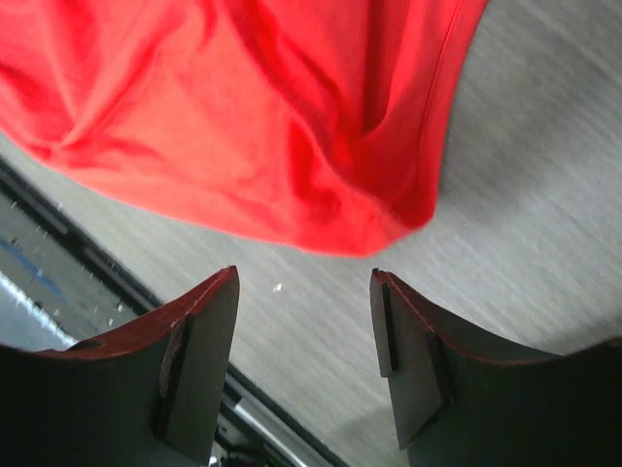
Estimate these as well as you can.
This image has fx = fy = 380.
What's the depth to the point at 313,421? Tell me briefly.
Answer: 294 mm.
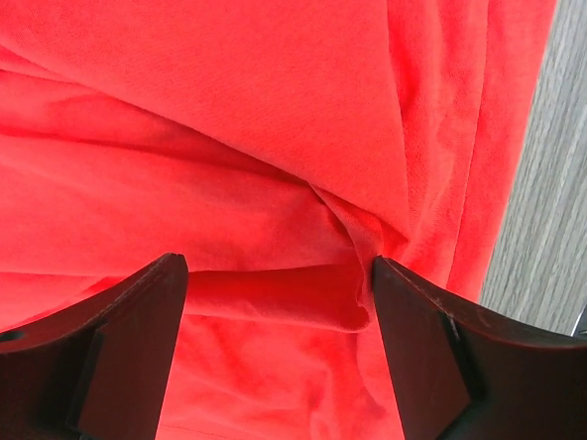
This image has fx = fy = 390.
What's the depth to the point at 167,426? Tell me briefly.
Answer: 287 mm.
